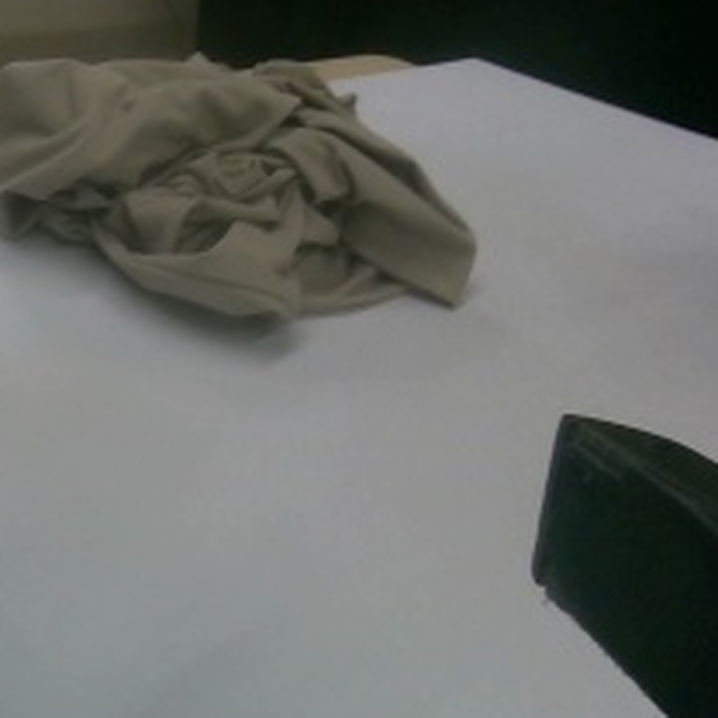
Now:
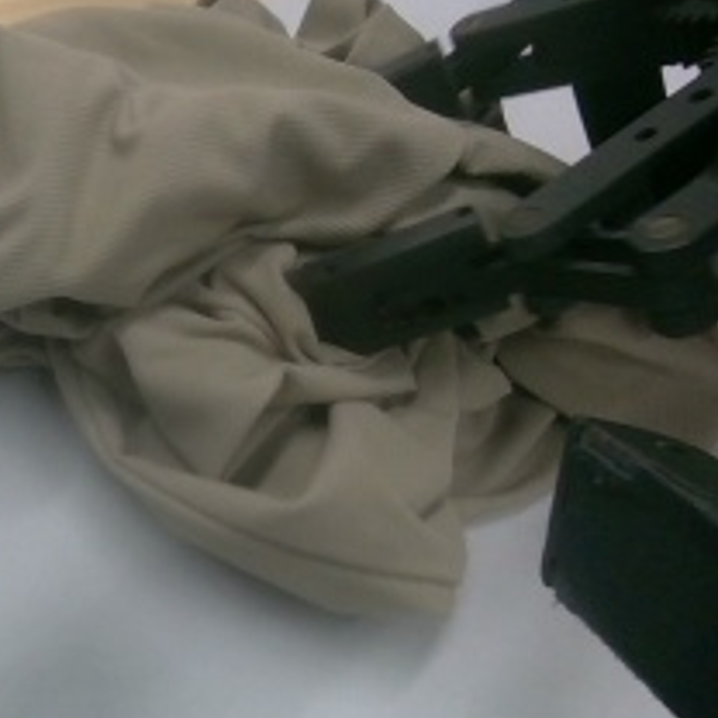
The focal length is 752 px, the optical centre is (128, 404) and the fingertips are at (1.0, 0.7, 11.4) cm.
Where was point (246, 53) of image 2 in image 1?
[195, 76]
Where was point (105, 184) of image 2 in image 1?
[119, 122]
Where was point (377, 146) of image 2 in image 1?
[252, 104]
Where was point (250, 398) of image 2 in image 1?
[181, 209]
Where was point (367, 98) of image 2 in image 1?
[246, 83]
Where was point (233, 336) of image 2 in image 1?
[181, 195]
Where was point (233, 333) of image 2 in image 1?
[182, 193]
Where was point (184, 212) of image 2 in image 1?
[157, 133]
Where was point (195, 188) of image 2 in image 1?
[162, 121]
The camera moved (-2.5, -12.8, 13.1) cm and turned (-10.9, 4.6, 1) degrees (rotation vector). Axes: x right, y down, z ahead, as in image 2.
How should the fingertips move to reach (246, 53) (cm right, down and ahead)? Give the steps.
In image 1: (195, 76)
Lens distortion: small
Corrected for the turn = (195, 76) rotated by (10.9, -4.6, -1) degrees = (131, -111)
Parallax in y = -111 - 53 = -164 px
Pixels from centre = -111 - 404 = -515 px
Depth = (focal length · move down - pixels from centre · move ahead) / parallax = (752 · (-12.8) - (-515) · 13.1) / (-164) = (-9625.6 - (-6746.5)) / (-164) = -2879.1 / (-164) = 17.6 cm
Right of the camera = (x - centre x) · depth / focal length = (246 - 128) · 17.6 / 752 = 2.8 cm
Down from the camera = (y - centre y) · depth / focal length = (53 - 404) · 17.6 / 752 = -8.2 cm
Offset = (right, down, depth) - fingertips = (2.8, -8.2, 17.6) - (1.0, 0.7, 11.4) = (1.8, -8.9, 6.2) cm
Between the fingers? no
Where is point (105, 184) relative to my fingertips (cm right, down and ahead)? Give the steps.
In image 1: (119, 122)
Lens distortion: small
Corrected for the turn = (119, 122) rotated by (10.9, -4.6, -1) degrees = (48, -57)
Parallax in y = -57 - 184 = -241 px
Pixels from centre = -57 - 404 = -461 px
Depth = (focal length · move down - pixels from centre · move ahead) / parallax = (752 · (-12.8) - (-461) · 13.1) / (-241) = (-9625.6 - (-6039.1)) / (-241) = -3586.5 / (-241) = 14.9 cm
Right of the camera = (x - centre x) · depth / focal length = (105 - 128) · 14.9 / 752 = -0.5 cm
Down from the camera = (y - centre y) · depth / focal length = (184 - 404) · 14.9 / 752 = -4.4 cm
Offset = (right, down, depth) - fingertips = (-0.5, -4.4, 14.9) - (1.0, 0.7, 11.4) = (-1.5, -5.1, 3.5) cm
Between the fingers? no
